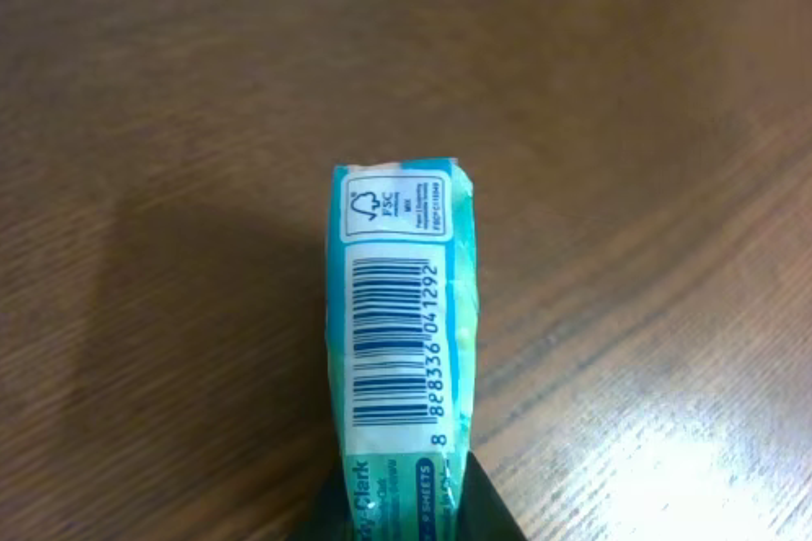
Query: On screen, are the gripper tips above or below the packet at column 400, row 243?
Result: below
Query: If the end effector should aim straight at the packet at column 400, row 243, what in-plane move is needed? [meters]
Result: left: 0.001, up: 0.042
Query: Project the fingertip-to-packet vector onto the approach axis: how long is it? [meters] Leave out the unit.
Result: 0.010
